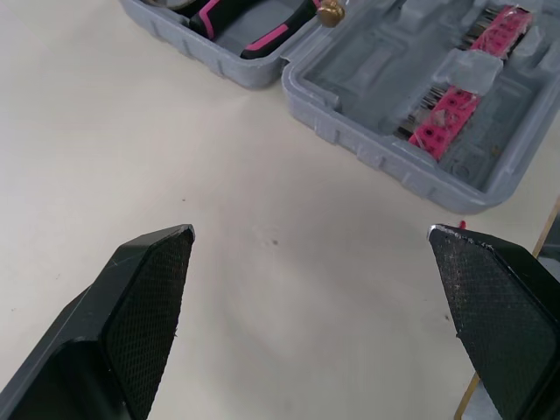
[request] is the surface at (316,168) closer than 7 centimeters to the camera
Return a boolean.
[reply] False
[request] Is it the case that the surface at (294,58) is closer to the camera than the surface at (517,282)? Return a boolean.
[reply] False
[request] Which object lies further away from the lens, the surface at (292,96) or the surface at (533,298)?
[reply] The surface at (292,96) is the farther one.
[request] The surface at (471,115) or the surface at (152,50), which one's closer?
[reply] Pretty sure it's the surface at (471,115).
